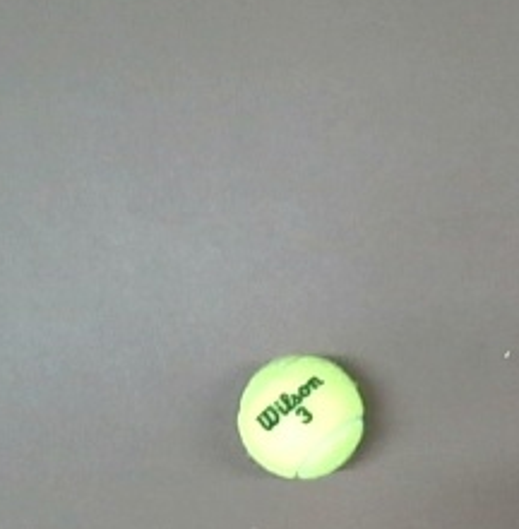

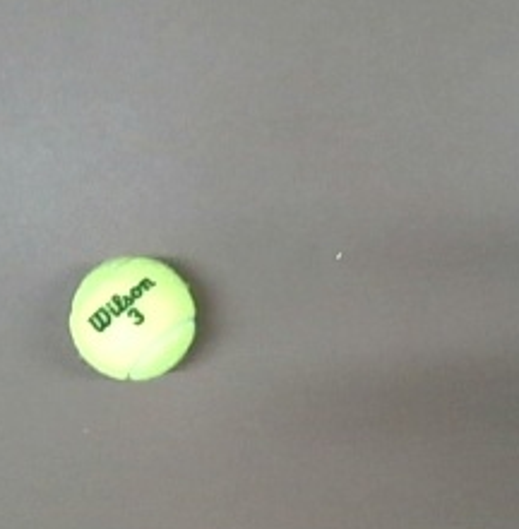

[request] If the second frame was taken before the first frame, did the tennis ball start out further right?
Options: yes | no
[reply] no
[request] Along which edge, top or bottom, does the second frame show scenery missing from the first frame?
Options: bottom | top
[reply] bottom
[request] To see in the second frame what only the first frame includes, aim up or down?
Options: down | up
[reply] up
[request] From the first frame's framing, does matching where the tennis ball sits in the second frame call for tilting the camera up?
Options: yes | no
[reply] no
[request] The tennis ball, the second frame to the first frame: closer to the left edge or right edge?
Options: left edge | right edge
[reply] right edge
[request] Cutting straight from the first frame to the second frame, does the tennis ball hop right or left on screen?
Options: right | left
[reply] left
